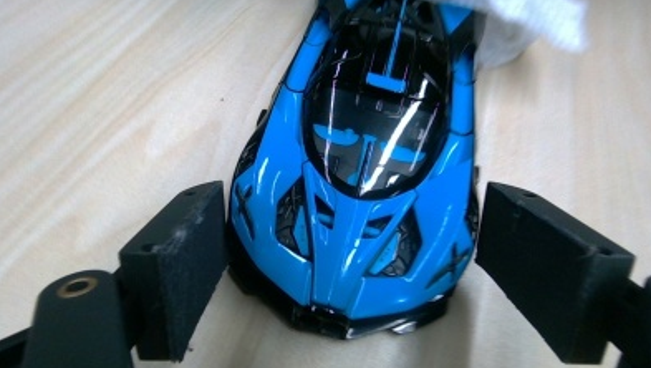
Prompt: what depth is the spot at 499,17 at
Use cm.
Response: 12.6 cm

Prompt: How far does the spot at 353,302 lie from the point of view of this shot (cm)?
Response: 7.9 cm

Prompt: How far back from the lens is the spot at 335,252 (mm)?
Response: 80 mm

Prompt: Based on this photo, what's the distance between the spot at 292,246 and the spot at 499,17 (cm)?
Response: 11.0 cm

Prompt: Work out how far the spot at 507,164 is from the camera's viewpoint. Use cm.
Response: 13.4 cm

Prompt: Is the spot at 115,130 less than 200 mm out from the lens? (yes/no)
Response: yes

